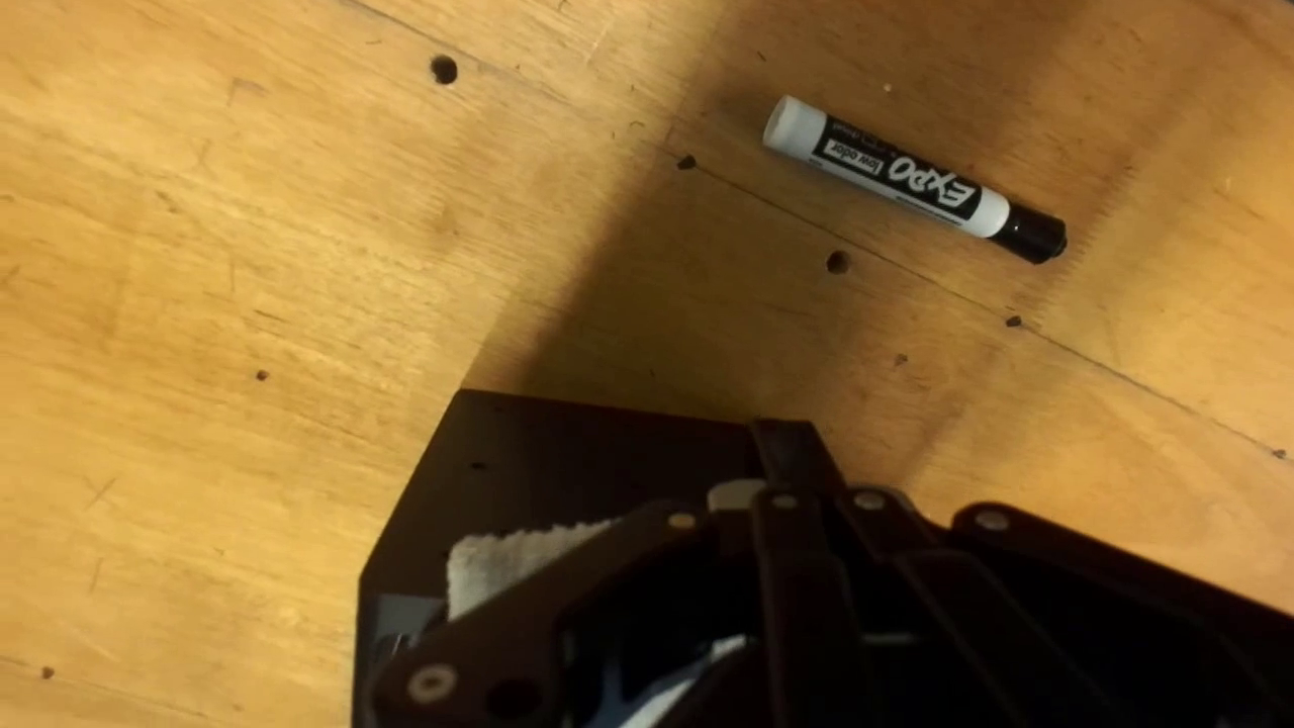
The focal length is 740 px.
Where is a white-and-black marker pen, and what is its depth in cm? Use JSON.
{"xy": [806, 134], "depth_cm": 25.3}
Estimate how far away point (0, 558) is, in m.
0.299
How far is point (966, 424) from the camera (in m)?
0.311
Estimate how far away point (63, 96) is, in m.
0.249
